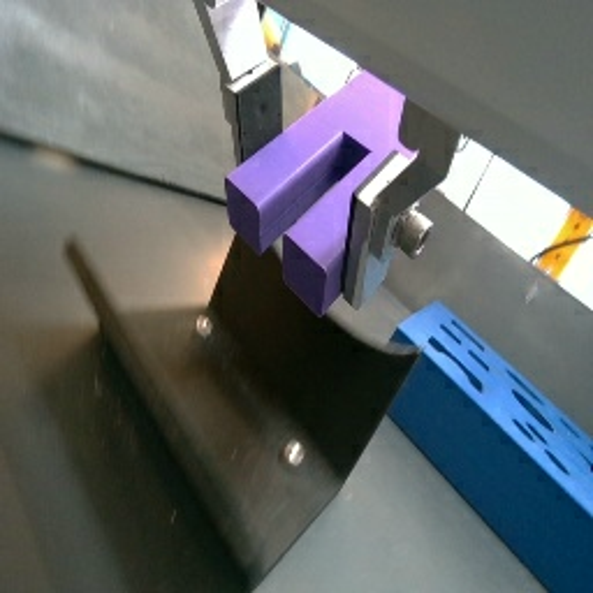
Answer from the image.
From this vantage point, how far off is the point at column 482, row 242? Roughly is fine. 0.55 meters.
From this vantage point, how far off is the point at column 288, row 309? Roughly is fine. 0.21 meters.
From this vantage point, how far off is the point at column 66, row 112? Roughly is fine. 0.28 meters.
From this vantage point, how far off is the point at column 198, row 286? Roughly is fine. 0.27 meters.
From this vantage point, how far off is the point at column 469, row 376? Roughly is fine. 0.31 meters.
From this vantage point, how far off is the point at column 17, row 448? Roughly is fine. 0.12 meters.
